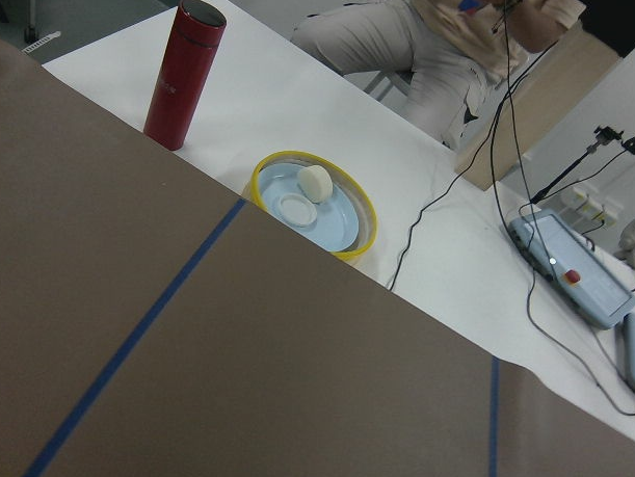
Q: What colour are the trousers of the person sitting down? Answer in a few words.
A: Light beige or grey
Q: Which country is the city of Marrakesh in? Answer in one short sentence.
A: Marrakesh is in Morocco.
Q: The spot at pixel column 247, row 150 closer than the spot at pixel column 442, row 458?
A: no
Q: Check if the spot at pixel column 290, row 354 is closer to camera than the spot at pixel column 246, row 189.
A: yes
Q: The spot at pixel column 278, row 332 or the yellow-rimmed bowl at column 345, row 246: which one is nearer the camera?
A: the spot at pixel column 278, row 332
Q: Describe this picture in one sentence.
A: A tilted view of a white table partly covered by a brown surface with blue lines, with a red bottle, a round yellow-rimmed container holding a pale object, some black cables, a grey-blue device with a red button, and a seated person in the background.
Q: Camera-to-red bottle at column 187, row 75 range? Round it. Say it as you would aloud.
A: twenty-six inches
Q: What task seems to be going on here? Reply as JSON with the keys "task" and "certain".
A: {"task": "possibly handling the small pale object in the round container on the table", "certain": false}
